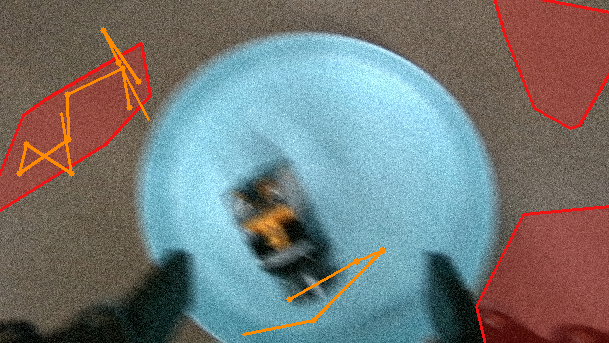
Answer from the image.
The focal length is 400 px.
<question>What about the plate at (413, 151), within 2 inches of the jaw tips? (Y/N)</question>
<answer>N</answer>
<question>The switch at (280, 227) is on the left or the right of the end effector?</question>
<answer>Hmm, left.</answer>
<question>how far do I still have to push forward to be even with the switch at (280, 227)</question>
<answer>The switch at (280, 227): 1.2 inches.</answer>
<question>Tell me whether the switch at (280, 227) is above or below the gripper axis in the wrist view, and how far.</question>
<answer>Go 0.3 inches up.</answer>
